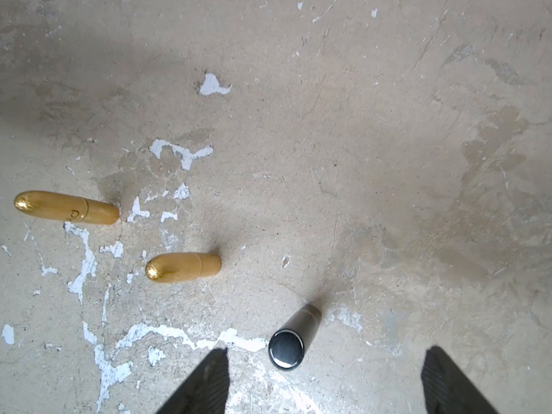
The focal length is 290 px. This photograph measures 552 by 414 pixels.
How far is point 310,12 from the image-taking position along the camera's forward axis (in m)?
0.275

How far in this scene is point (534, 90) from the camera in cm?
20.9

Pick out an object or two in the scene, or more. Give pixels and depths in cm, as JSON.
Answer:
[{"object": "black lipstick", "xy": [293, 337], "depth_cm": 16.0}]

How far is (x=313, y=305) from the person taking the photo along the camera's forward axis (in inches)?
9.28

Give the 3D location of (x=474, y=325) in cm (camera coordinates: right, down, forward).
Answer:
(14.8, 8.3, 20.0)

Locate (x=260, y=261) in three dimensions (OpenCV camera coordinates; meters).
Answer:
(-0.010, 0.042, 0.253)

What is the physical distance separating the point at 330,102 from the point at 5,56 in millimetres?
358

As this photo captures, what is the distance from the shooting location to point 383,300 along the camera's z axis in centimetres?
22.1

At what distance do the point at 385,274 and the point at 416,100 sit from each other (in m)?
0.141

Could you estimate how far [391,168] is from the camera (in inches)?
9.17

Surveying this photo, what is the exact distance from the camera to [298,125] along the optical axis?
0.261 m

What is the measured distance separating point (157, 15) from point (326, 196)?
25.1 cm

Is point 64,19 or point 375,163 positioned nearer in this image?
point 375,163

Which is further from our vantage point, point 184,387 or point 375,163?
point 375,163

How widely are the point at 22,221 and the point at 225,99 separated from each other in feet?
0.728

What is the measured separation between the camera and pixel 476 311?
0.659 ft

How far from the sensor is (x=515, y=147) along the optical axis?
0.681 ft
